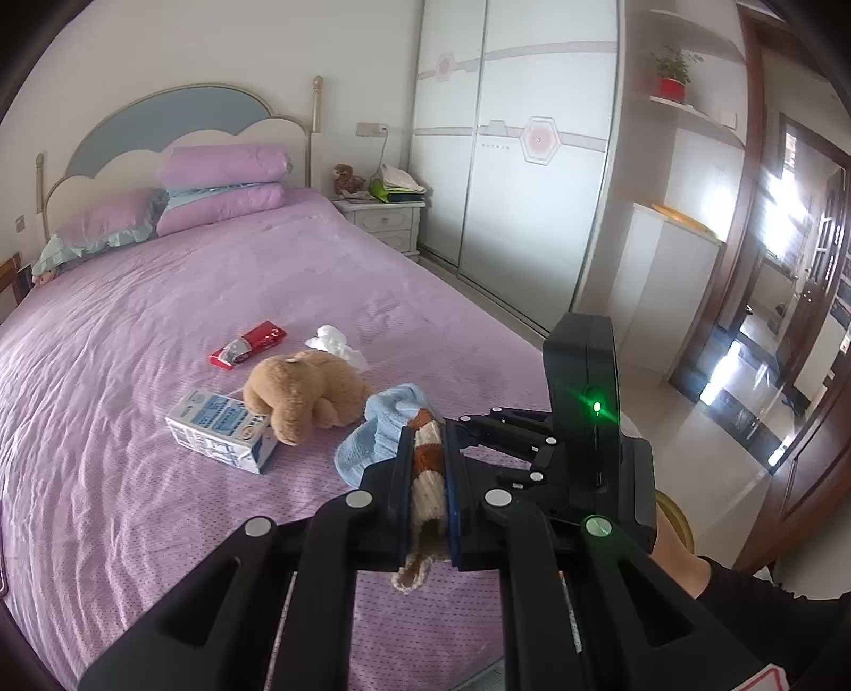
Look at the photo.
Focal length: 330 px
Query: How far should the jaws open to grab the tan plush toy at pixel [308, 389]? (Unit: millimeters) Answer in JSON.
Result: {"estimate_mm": 63}
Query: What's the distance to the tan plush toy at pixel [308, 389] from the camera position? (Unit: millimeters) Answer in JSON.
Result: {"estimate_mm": 246}
